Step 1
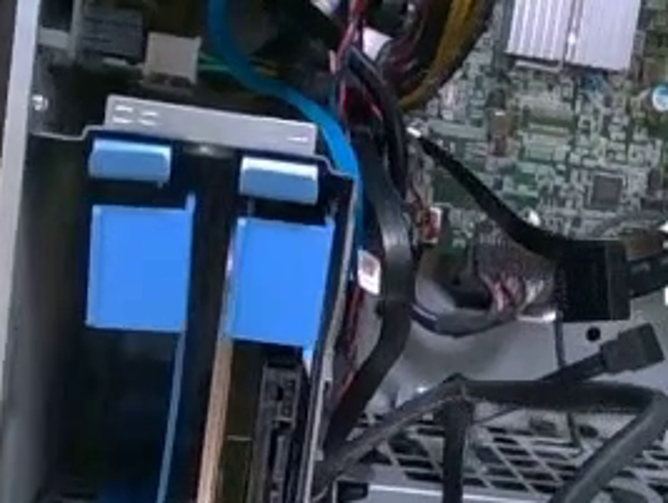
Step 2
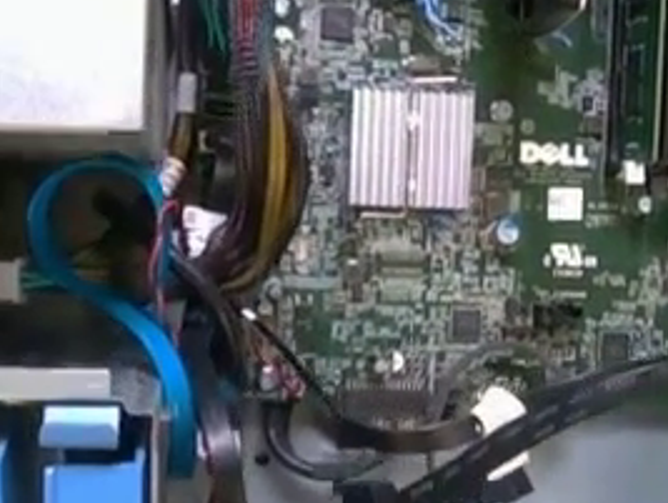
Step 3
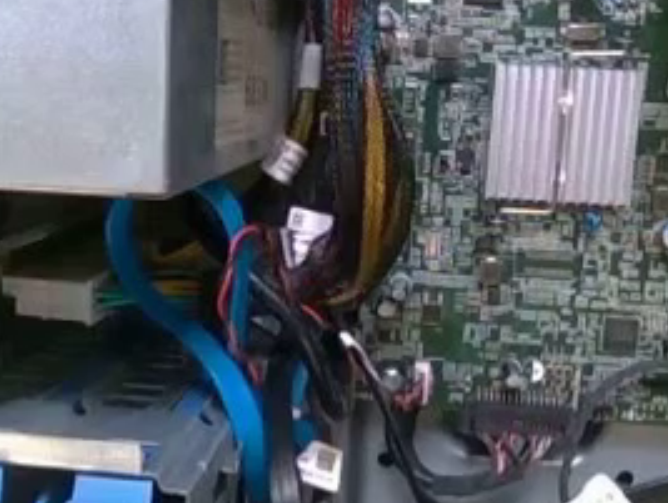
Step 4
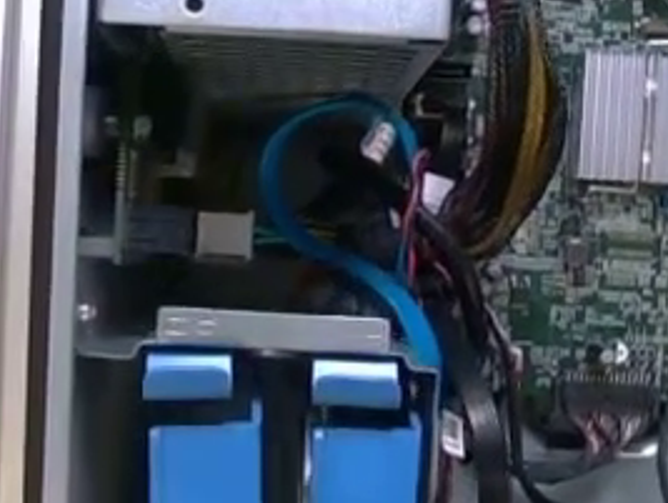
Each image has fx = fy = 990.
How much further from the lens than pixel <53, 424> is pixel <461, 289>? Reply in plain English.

Just about 77 millimetres.

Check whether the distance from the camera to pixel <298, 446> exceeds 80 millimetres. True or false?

True.

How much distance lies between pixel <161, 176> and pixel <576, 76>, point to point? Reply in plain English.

I'd say 163 millimetres.

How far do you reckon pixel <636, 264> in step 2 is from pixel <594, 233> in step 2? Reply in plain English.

~20 millimetres

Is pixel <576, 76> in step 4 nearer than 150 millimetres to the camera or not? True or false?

False.

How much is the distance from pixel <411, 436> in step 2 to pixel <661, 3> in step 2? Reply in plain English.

Best guess: 171 millimetres.

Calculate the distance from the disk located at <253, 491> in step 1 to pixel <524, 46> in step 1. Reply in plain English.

Roughly 192 millimetres.

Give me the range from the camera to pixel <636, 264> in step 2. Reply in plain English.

Roughly 371 millimetres from the viewpoint.

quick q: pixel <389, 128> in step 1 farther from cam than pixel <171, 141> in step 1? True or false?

True.

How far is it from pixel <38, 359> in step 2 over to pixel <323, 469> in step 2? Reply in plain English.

The distance is about 148 millimetres.

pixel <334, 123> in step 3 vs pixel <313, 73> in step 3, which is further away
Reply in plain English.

pixel <313, 73> in step 3

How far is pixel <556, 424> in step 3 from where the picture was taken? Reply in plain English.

Roughly 319 millimetres.

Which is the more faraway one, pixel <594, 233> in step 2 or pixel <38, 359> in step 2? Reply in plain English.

Probably pixel <594, 233> in step 2.

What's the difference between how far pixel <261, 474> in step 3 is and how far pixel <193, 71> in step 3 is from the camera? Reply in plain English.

Pixel <261, 474> in step 3 is 47 millimetres farther back.

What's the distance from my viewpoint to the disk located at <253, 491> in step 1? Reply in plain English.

I'd estimate 220 millimetres.

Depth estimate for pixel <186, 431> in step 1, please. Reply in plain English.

Somewhere near 255 millimetres.

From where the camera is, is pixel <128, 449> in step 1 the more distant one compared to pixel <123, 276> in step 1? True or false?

True.

